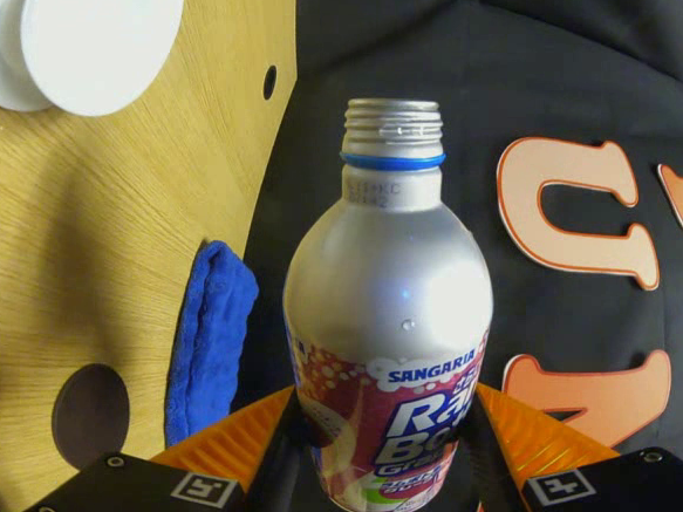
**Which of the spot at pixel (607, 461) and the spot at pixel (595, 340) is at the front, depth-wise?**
The spot at pixel (607, 461).

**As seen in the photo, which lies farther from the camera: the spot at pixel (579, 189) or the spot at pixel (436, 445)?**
The spot at pixel (579, 189).

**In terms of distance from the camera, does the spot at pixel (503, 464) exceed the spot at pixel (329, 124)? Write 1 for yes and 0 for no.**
0

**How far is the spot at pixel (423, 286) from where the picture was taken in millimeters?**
79mm.

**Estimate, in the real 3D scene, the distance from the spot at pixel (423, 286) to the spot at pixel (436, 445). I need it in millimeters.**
67mm.

